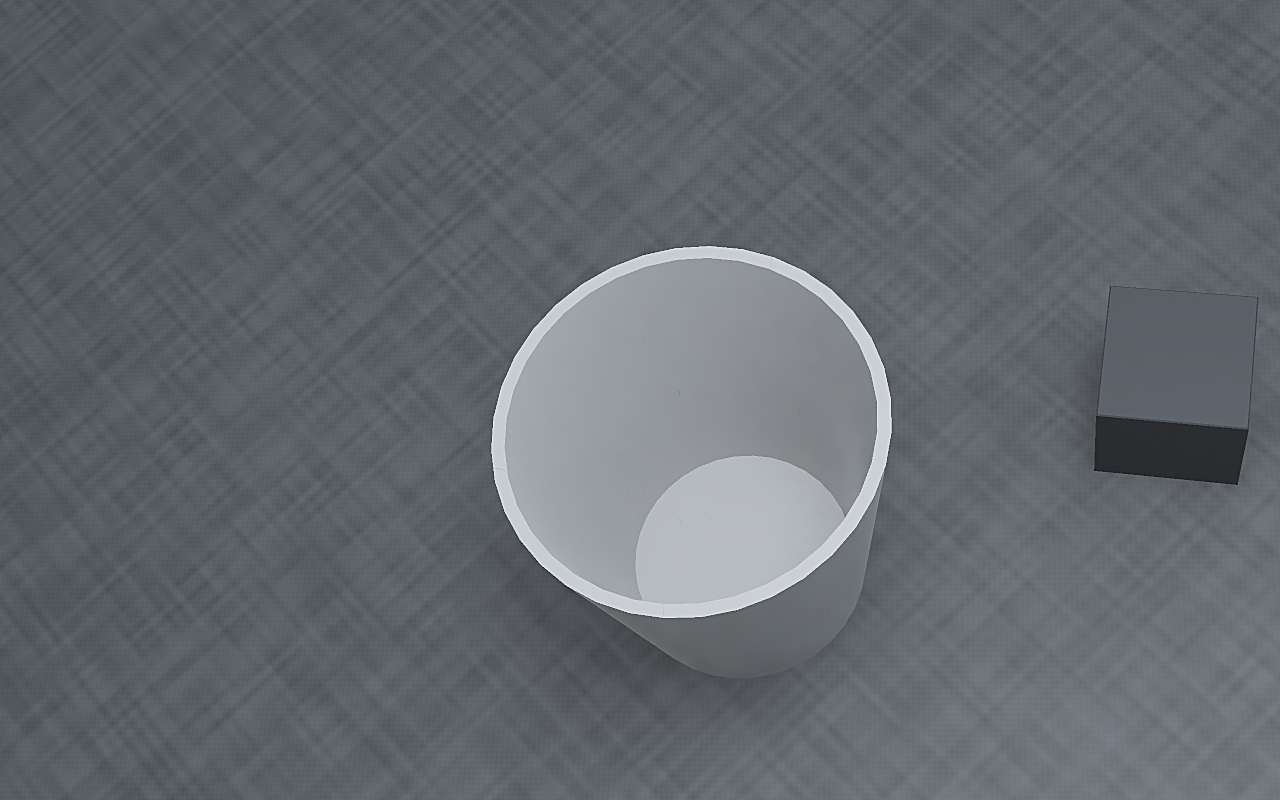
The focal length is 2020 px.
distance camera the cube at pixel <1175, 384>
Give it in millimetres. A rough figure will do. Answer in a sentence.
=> The cube at pixel <1175, 384> sits 473 millimeters from the camera.
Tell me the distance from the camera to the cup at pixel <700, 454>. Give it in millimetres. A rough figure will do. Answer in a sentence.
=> The camera is separated from the cup at pixel <700, 454> by 516 millimeters.
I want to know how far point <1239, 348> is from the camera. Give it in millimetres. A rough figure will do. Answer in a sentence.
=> In this image, the depth of point <1239, 348> is roughly 473 millimeters.
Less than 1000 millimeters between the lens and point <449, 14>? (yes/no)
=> Yes
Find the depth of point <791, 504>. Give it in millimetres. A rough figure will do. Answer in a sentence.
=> The z-distance from the camera to point <791, 504> is 511 millimeters.
